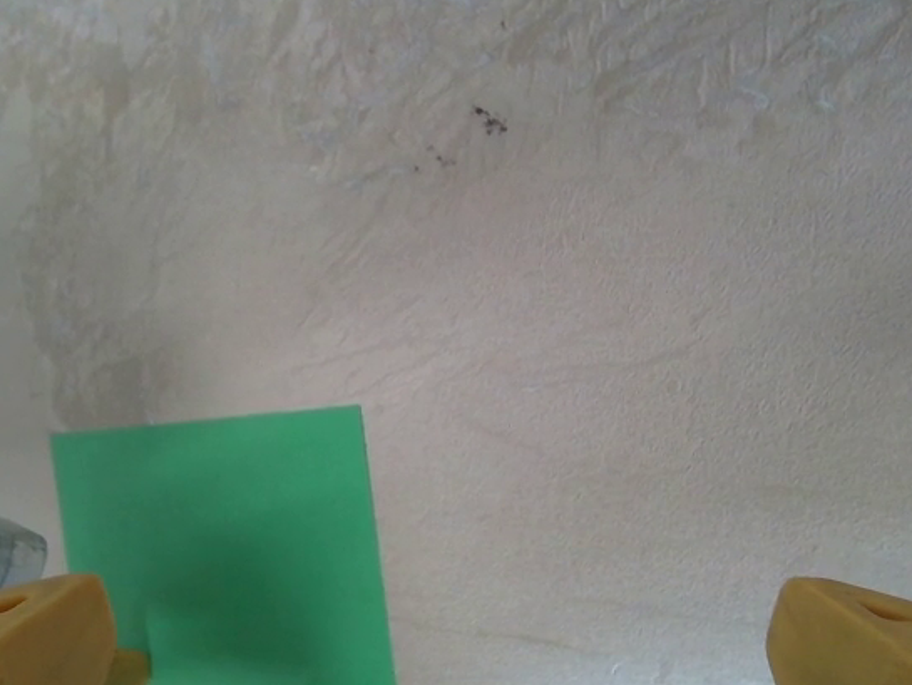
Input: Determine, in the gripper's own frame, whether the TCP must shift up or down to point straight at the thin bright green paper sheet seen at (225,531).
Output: down
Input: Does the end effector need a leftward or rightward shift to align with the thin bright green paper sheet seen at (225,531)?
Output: left
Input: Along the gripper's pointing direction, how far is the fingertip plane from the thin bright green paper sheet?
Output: roughly 125 mm
